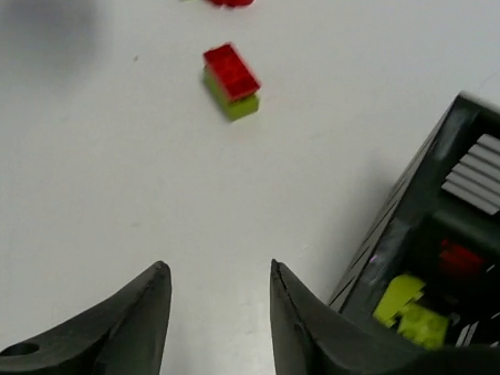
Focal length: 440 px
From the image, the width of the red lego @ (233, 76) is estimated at 33 mm.
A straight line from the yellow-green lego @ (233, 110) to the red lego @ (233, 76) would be 31 mm long.
